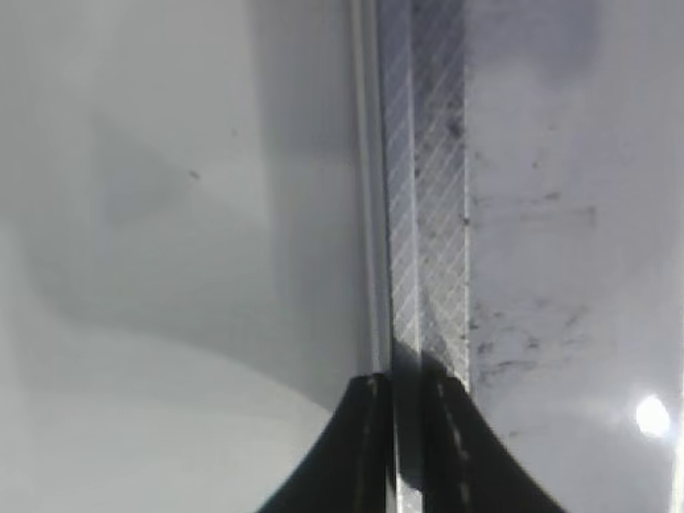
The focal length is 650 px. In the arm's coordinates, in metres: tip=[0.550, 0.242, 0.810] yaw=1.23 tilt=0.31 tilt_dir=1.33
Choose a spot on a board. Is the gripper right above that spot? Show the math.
Board: at (527, 329)
Going straight down, the gripper lands at: (402, 434)
Gap right in the picture: about 0.023 m
Gap up in the picture: about 0.021 m
Picture right, in the arm's axes = (cos(yaw), sin(yaw)) = (cos(1.23), sin(1.23)) = (0.334, 0.942)
Picture up, in the arm's axes = (-sin(yaw), cos(yaw)) = (-0.942, 0.334)
Move = gap right * picture right + gap up * picture up = 0.023 * (0.334, 0.942) + 0.021 * (-0.942, 0.334) = (-0.012, 0.029) m
Goal = tip + move = (0.550, 0.242) + (-0.012, 0.029) = (0.538, 0.271) m
Length of the move = sqrt((-0.012)^2 + 0.029^2) = 0.031 m
Lined up (within 0.02 m)? 0.031 >= 0.02, so no
